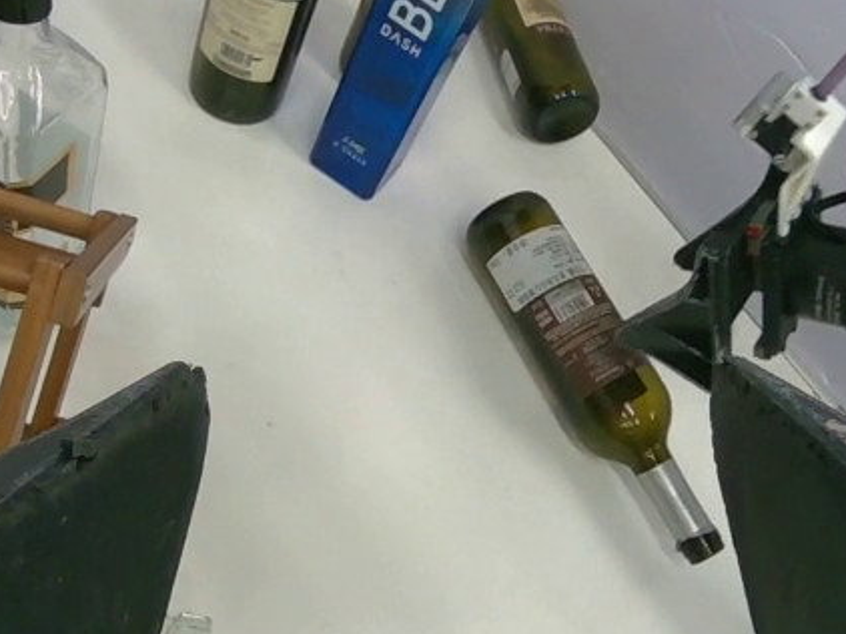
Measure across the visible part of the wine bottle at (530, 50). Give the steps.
Actual size ≈ 7.3 cm
Endpoints: (497, 64), (572, 34)
Size in pixels = √((572 − 497)² + (64 − 34)²) = 81 px
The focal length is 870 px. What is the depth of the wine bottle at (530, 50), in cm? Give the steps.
Depth = focal length × actual size / size in pixels = 870 × 7.3 / 81 = 78.4 cm
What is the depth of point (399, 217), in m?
0.69
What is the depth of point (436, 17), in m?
0.55
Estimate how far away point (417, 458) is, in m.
0.58
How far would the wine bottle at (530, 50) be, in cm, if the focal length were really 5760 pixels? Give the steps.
Depth = focal length × actual size / size in pixels = 5760 × 7.3 / 81 = 519.1 cm
